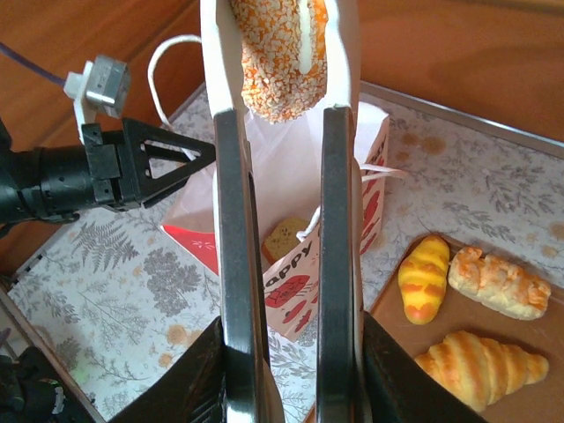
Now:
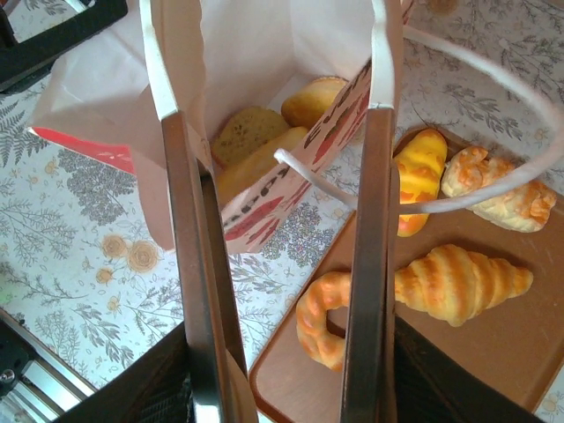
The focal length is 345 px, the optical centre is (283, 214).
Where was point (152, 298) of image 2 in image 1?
hidden
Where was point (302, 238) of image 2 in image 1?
hidden
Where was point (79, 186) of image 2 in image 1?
[156, 285]
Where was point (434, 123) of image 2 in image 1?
[438, 232]
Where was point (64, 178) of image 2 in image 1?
[146, 279]
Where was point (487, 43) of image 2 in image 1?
[473, 172]
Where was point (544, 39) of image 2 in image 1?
[518, 167]
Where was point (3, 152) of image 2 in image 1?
[105, 260]
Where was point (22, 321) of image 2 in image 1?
[93, 400]
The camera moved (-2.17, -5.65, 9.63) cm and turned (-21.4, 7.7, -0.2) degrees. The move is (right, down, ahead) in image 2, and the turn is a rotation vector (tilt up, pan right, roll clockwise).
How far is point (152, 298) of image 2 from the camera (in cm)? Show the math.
In image 1: hidden, so can't triangulate
Estimated depth ≈ 41.8 cm
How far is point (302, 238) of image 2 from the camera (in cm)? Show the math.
In image 1: hidden, so can't triangulate
Estimated depth ≈ 41.0 cm
